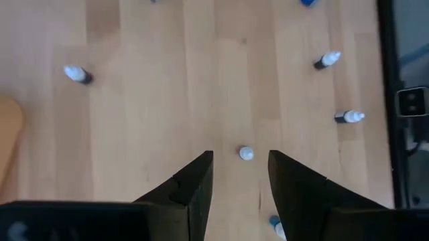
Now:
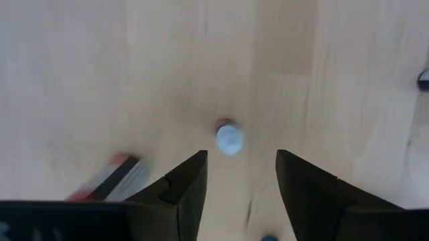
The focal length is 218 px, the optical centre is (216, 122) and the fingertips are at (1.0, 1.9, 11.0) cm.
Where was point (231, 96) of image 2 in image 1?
[243, 132]
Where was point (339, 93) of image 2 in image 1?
[296, 126]
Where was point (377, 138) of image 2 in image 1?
[322, 149]
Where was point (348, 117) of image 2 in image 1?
[304, 139]
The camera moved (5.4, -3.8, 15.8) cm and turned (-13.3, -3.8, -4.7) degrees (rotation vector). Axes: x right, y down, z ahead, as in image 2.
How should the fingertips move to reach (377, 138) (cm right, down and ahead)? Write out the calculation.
Same point in image 1: (322, 149)
Lens distortion: small
With the camera's turn undone = (322, 149) rotated by (13.3, 3.8, 4.7) degrees = (339, 108)
Disparity in x = 339 - 377 = -38 px
Pixels from centre = 339 - 216 = 123 px
Depth = (focal length * move right - pixels from centre * move ahead) / disparity = (218 * 5.4 - 123 * 15.8) / (-38) = (1177.2 - 1943.4) / (-38) = -766.2 / (-38) = 20.2 cm
Right of the camera ~ 15.2 cm
Down from the camera ~ 1.5 cm
Offset = (right, down, depth) - fingertips = (15.2, 1.5, 20.2) - (1.0, 1.9, 11.0) = (14.2, -0.4, 9.2) cm
Is that point where the fingertips would close? no
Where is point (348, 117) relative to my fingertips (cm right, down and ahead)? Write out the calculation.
Same point in image 1: (304, 139)
Lens distortion: small
With the camera's turn undone = (304, 139) rotated by (13.3, 3.8, 4.7) degrees = (322, 96)
Disparity in x = 322 - 348 = -26 px
Pixels from centre = 322 - 216 = 106 px
Depth = (focal length * move right - pixels from centre * move ahead) / disparity = (218 * 5.4 - 106 * 15.8) / (-26) = (1177.2 - 1674.8) / (-26) = -497.6 / (-26) = 19.1 cm
Right of the camera = (x - centre x) * depth / focal length = (348 - 216) * 19.1 / 218 = 11.6 cm
Down from the camera = (y - centre y) * depth / focal length = (117 - 122) * 19.1 / 218 = -0.4 cm
Offset = (right, down, depth) - fingertips = (11.6, -0.4, 19.1) - (1.0, 1.9, 11.0) = (10.6, -2.3, 8.1) cm
Is that point where the fingertips would close? no
